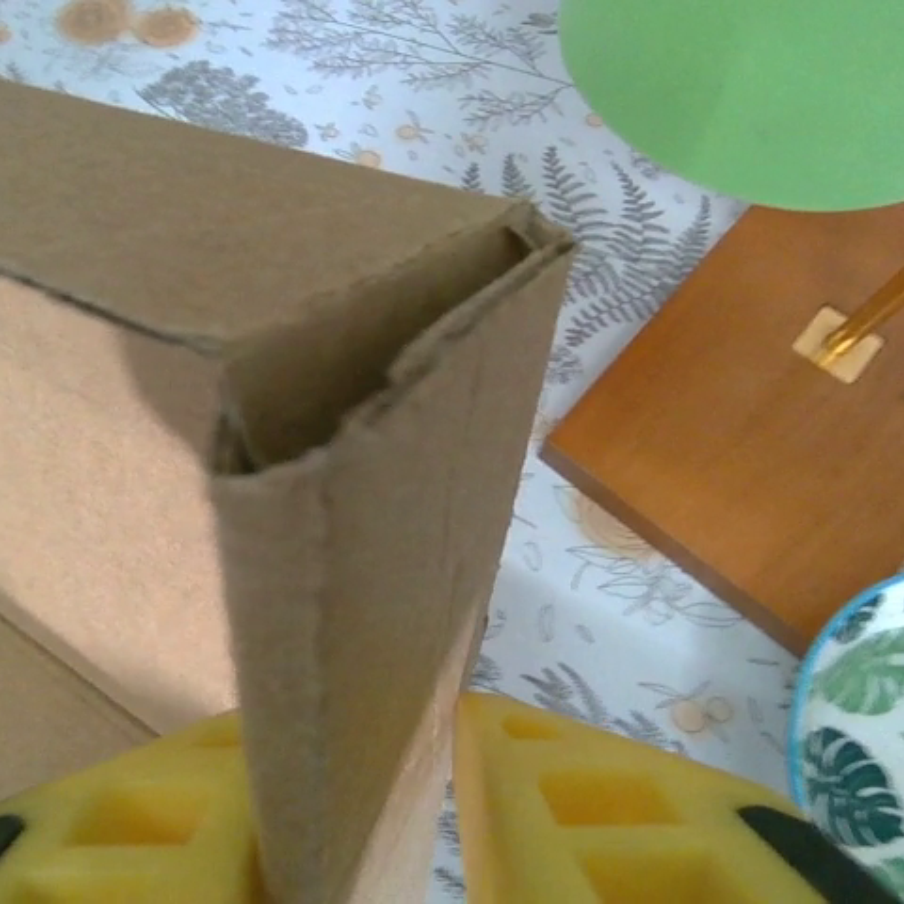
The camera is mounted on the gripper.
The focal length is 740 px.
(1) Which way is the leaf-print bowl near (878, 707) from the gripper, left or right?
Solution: right
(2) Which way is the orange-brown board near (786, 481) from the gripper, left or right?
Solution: right
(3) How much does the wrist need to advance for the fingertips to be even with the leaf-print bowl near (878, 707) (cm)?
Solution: 10.9
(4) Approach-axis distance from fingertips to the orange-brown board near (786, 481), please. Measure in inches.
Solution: 6.3
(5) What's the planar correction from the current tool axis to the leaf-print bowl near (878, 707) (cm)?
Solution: right by 16.7, down by 10.5
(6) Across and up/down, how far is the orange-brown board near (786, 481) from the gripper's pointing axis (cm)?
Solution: right by 15.0, down by 4.8
